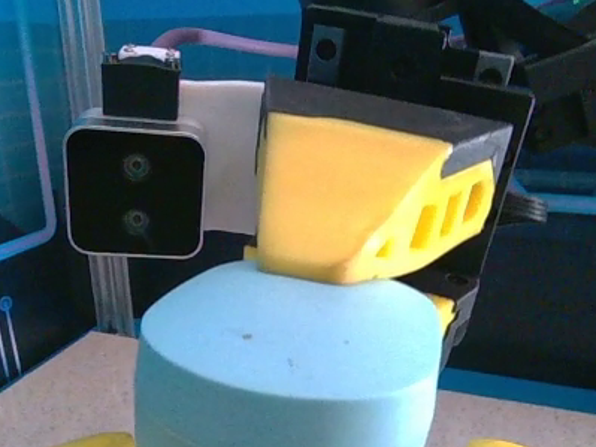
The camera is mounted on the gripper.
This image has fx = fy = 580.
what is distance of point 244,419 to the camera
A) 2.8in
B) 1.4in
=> A
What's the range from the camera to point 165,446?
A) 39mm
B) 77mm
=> B
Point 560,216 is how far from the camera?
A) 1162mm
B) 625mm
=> B
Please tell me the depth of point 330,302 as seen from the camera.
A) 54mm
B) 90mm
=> B
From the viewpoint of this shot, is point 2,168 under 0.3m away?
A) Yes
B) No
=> B
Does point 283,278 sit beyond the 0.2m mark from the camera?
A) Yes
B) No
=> B
